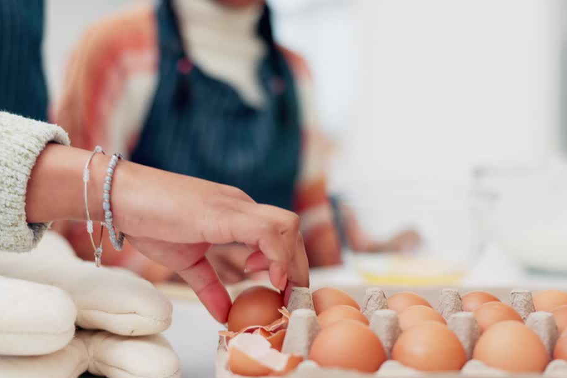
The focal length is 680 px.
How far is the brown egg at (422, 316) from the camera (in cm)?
55.3
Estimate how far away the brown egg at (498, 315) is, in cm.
54.8
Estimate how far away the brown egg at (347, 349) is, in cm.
48.6
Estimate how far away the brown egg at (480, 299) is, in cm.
62.0
